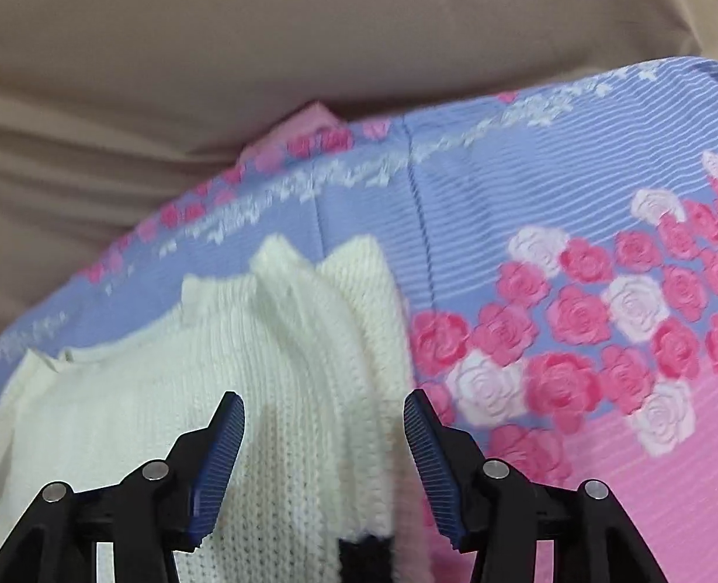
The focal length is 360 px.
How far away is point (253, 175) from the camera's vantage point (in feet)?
1.200

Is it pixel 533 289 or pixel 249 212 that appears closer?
pixel 533 289

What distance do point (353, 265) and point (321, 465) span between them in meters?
0.104

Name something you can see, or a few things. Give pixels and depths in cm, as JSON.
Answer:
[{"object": "sweater", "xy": [204, 386], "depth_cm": 17.3}]

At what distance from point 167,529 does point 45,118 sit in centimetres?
44.6

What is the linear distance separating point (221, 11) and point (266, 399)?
30.7 cm

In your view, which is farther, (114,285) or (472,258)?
(114,285)

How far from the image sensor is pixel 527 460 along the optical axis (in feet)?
0.390

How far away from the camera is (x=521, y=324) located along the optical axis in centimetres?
15.7

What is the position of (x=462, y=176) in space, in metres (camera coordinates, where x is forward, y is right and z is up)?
(0.229, 0.071, 0.077)

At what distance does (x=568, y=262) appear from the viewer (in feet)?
0.546

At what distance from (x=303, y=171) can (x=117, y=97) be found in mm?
219

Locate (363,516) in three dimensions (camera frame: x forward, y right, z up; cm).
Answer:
(10.4, 0.3, -7.5)

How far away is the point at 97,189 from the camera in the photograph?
0.365 metres

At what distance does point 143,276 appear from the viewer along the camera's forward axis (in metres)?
0.295

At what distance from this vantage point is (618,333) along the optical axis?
0.134 metres

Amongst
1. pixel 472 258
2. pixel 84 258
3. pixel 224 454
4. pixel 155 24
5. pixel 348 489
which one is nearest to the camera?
pixel 224 454

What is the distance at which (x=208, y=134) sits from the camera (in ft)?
1.131
